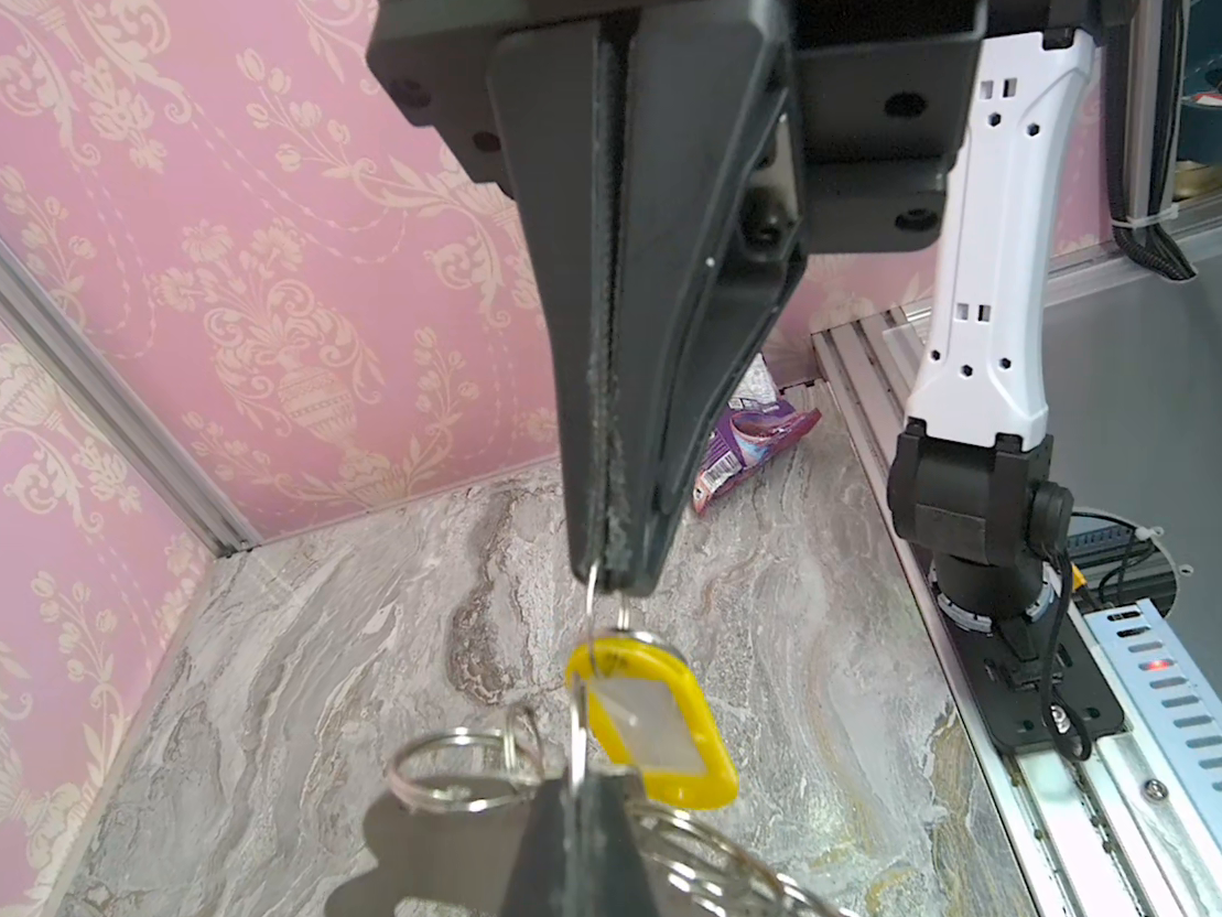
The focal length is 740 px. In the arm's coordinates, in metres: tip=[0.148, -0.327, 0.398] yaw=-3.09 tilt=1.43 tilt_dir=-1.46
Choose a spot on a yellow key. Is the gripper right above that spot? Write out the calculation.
Yellow key: at (651, 721)
Going straight down, the gripper lands: below the image
Gap right in the image ≈ 0.006 m
Gap up in the image ≈ 0.022 m
Image right, in the arm's axes = (cos(yaw), sin(yaw)) = (cos(-3.09), sin(-3.09)) = (-0.999, -0.052)
Image up, in the arm's axes = (-sin(yaw), cos(yaw)) = (0.052, -0.999)
Move = gap right × image right + gap up × image up = 0.006 × (-0.999, -0.052) + 0.022 × (0.052, -0.999) = (-0.005, -0.022) m
Target = tip + move = (0.148, -0.327) + (-0.005, -0.022) = (0.143, -0.349) m
Distance to move = √((-0.005)² + (-0.022)²) = 0.023 m
Lined up (within 0.02 m)? 0.023 ≥ 0.02, so no
